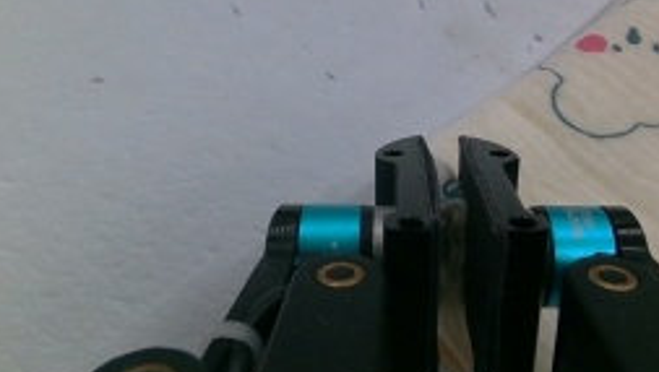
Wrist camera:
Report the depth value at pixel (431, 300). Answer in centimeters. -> The estimated depth of pixel (431, 300) from the camera is 8 centimeters.
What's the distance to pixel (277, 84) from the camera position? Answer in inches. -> Looking through the camera, pixel (277, 84) is about 6 inches away.
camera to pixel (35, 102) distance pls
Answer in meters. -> The distance between the lens and pixel (35, 102) is 0.13 meters.
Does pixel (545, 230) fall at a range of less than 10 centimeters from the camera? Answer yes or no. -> yes
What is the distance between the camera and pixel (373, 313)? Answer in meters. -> Pixel (373, 313) has a depth from the camera of 0.06 meters.
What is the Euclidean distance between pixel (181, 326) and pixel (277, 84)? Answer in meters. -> As the crow flies, pixel (181, 326) to pixel (277, 84) is 0.06 meters.
